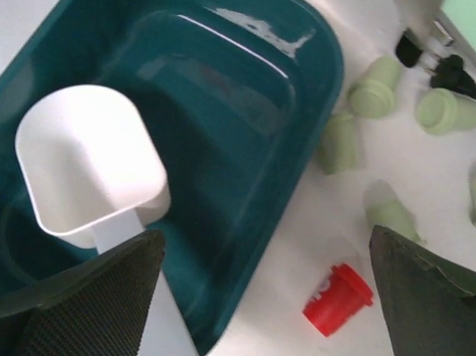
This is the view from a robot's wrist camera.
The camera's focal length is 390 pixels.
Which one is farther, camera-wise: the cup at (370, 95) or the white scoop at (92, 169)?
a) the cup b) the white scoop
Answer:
a
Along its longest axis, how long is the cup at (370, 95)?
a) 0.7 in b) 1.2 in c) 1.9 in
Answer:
c
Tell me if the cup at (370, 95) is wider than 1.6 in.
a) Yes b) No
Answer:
b
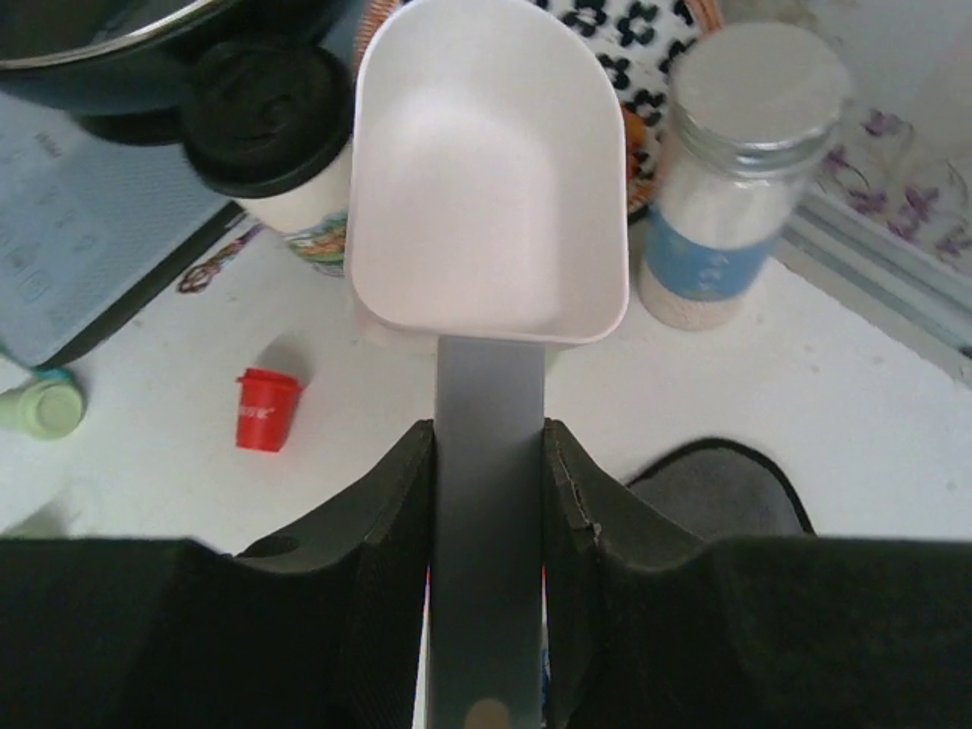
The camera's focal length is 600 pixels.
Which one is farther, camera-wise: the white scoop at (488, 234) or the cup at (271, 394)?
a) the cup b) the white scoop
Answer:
a
